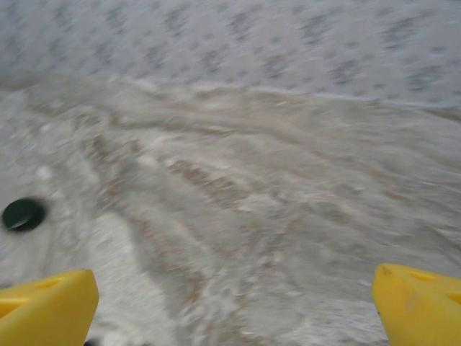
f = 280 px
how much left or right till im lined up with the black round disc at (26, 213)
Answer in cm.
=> Relative to the jaws, the side-to-side position of the black round disc at (26, 213) is 25.5 centimeters to the left.
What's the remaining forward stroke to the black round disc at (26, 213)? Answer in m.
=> Along the gripper's pointing direction, the black round disc at (26, 213) lies ahead of the fingertips by 0.217 meters.
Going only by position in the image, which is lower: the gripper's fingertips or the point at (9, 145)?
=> In the image, the gripper's fingertips appear lower than the point at (9, 145).
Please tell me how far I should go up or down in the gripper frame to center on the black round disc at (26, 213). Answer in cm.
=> In the gripper frame, the vertical correction needed to align with the black round disc at (26, 213) is 12.2 centimeters down.
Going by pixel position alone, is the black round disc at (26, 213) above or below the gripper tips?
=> The black round disc at (26, 213) appears above the gripper tips in the frame.
